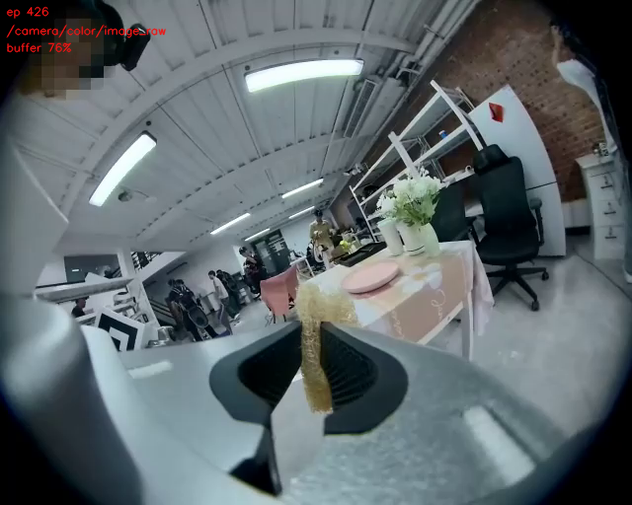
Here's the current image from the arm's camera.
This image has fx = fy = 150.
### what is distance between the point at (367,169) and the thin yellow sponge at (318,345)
roughly 3.61 metres

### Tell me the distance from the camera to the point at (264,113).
The camera is 1.57 metres from the point at (264,113).

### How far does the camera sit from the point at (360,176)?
Somewhere near 3.40 metres.

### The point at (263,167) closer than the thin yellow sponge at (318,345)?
no

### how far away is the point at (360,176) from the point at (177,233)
Estimated: 4.91 metres.

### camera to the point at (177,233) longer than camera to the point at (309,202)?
no

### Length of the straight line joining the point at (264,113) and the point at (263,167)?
roughly 1.01 metres

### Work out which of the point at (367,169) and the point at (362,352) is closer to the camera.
Going with the point at (362,352).

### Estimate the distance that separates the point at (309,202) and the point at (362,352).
5.32 metres or so.

